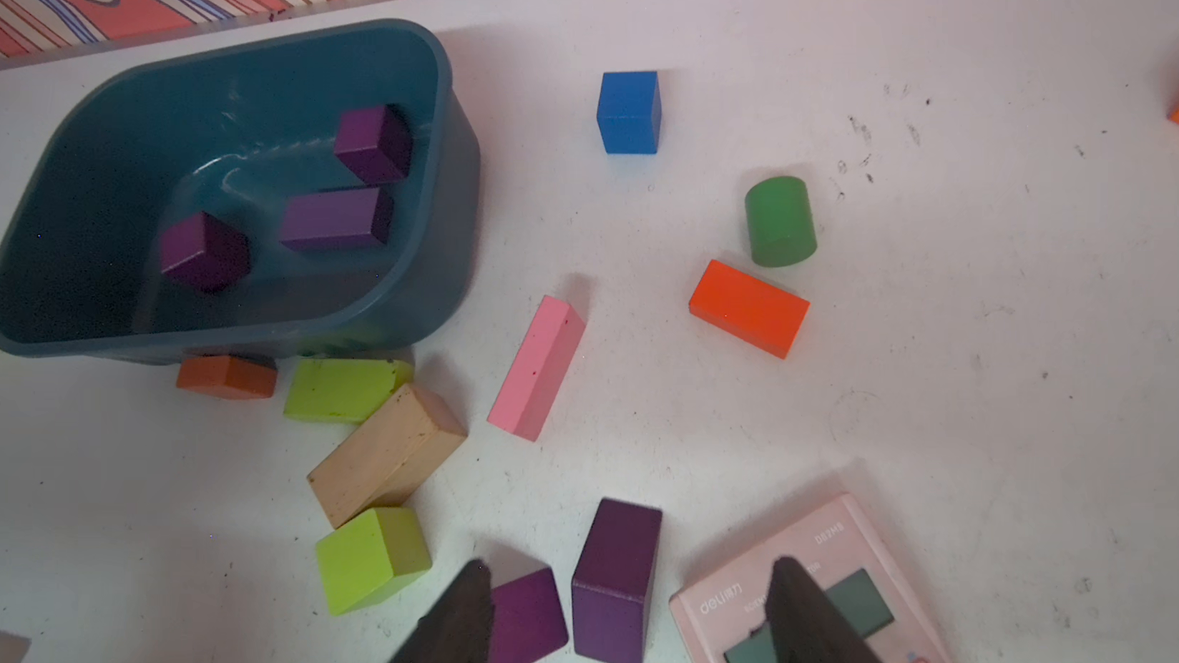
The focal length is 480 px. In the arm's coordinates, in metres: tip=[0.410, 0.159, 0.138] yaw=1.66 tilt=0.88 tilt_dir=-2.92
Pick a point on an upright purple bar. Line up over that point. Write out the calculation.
Upright purple bar: pixel (617, 583)
Going straight down, the gripper lands at: (676, 558)
Gap right in the picture ≈ -0.021 m
Gap up in the picture ≈ -0.007 m
Picture right, in the arm's axes = (cos(yaw), sin(yaw)) = (cos(1.66), sin(1.66)) = (-0.089, 0.996)
Picture up, in the arm's axes = (-sin(yaw), cos(yaw)) = (-0.996, -0.089)
Move = gap right × picture right + gap up × picture up = -0.021 × (-0.089, 0.996) + (-0.007) × (-0.996, -0.089) = (0.009, -0.020) m
Goal = tip + move = (0.410, 0.159) + (0.009, -0.020) = (0.419, 0.139) m
Length of the move = √(0.009² + (-0.020)²) = 0.022 m
Lined up to begin with (within 0.02 m)? 0.022 ≥ 0.02, so no
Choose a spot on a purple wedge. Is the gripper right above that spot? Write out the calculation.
Purple wedge: pixel (524, 616)
Going straight down, the gripper lands at: (676, 558)
Gap right in the picture ≈ -0.062 m
Gap up in the picture ≈ -0.021 m
Picture right, in the arm's axes = (cos(yaw), sin(yaw)) = (cos(1.66), sin(1.66)) = (-0.089, 0.996)
Picture up, in the arm's axes = (-sin(yaw), cos(yaw)) = (-0.996, -0.089)
Move = gap right × picture right + gap up × picture up = -0.062 × (-0.089, 0.996) + (-0.021) × (-0.996, -0.089) = (0.026, -0.060) m
Goal = tip + move = (0.410, 0.159) + (0.026, -0.060) = (0.436, 0.099) m
Length of the move = √(0.026² + (-0.060)²) = 0.065 m
Lined up (within 0.02 m)? 0.065 ≥ 0.02, so no
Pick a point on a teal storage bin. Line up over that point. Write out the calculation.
Teal storage bin: pixel (454, 204)
Going straight down, the gripper lands at: (676, 558)
Gap right in the picture ≈ -0.104 m
Gap up in the picture ≈ 0.153 m
Picture right, in the arm's axes = (cos(yaw), sin(yaw)) = (cos(1.66), sin(1.66)) = (-0.089, 0.996)
Picture up, in the arm's axes = (-sin(yaw), cos(yaw)) = (-0.996, -0.089)
Move = gap right × picture right + gap up × picture up = -0.104 × (-0.089, 0.996) + 0.153 × (-0.996, -0.089) = (-0.143, -0.117) m
Goal = tip + move = (0.410, 0.159) + (-0.143, -0.117) = (0.267, 0.042) m
Length of the move = √((-0.143)² + (-0.117)²) = 0.185 m
Lined up to begin with (within 0.02 m)? 0.185 ≥ 0.02, so no
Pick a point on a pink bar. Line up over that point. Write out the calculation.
Pink bar: pixel (538, 368)
Going straight down, the gripper lands at: (676, 558)
Gap right in the picture ≈ -0.058 m
Gap up in the picture ≈ 0.073 m
Picture right, in the arm's axes = (cos(yaw), sin(yaw)) = (cos(1.66), sin(1.66)) = (-0.089, 0.996)
Picture up, in the arm's axes = (-sin(yaw), cos(yaw)) = (-0.996, -0.089)
Move = gap right × picture right + gap up × picture up = -0.058 × (-0.089, 0.996) + 0.073 × (-0.996, -0.089) = (-0.068, -0.064) m
Goal = tip + move = (0.410, 0.159) + (-0.068, -0.064) = (0.342, 0.095) m
Length of the move = √((-0.068)² + (-0.064)²) = 0.093 m
Lined up to begin with (within 0.02 m)? 0.093 ≥ 0.02, so no
